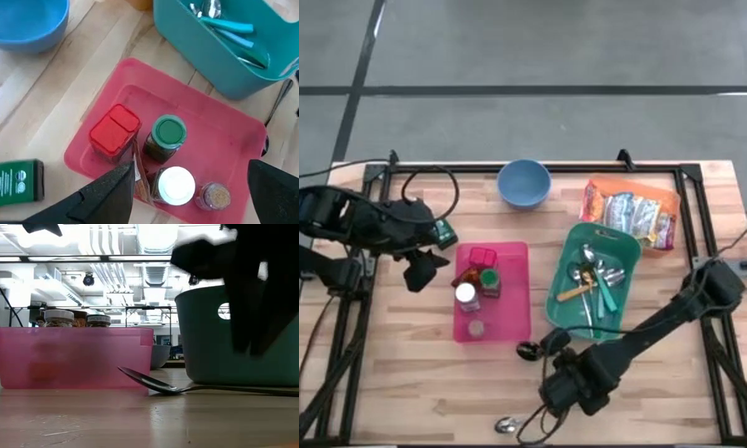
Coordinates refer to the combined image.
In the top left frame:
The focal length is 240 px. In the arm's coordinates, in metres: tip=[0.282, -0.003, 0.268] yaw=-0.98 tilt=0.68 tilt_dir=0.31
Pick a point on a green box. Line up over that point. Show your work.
Green box: pixel (4, 183)
Where the gripper would land: (149, 188)
Offset right in the picture ~ -0.180 m
Offset up in the picture ~ 0.010 m
Picture right, in the arm's axes = (cos(yaw), sin(yaw)) = (cos(-0.98), sin(-0.98)) = (0.557, -0.830)
Picture up, in the arm's axes = (-sin(yaw), cos(yaw)) = (0.830, 0.557)
Move = offset right * picture right + offset up * picture up = -0.180 * (0.557, -0.830) + 0.010 * (0.830, 0.557) = (-0.092, 0.155) m
New position = tip + move = (0.282, -0.003) + (-0.092, 0.155) = (0.190, 0.152) m
Length of the move = sqrt((-0.092)**2 + 0.155**2) = 0.180 m
Lined up before the move (within 0.02 m)? 0.180 >= 0.02, so no
